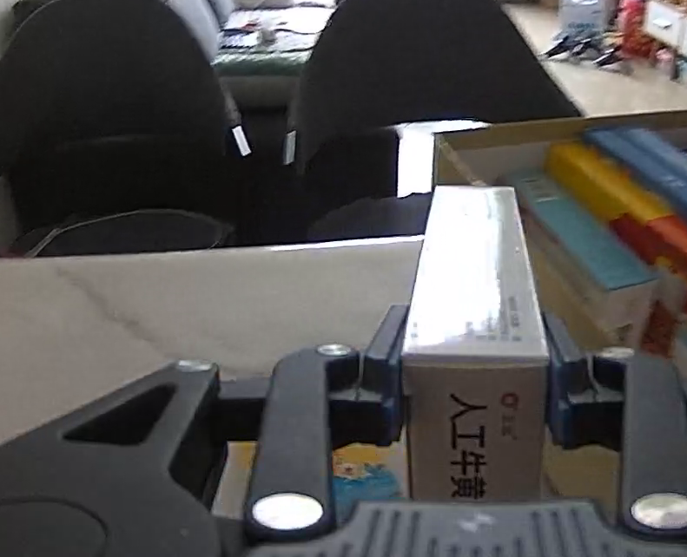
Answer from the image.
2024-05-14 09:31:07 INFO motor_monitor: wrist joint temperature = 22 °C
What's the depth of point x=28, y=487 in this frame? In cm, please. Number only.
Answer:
6.8
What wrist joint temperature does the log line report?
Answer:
22 °C
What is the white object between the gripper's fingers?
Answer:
It is a white medicine box with Chinese writing on it.
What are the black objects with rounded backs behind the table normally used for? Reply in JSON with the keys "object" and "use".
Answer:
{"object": "chair", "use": "sitting on"}
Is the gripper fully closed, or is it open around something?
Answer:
Partly open, around a box
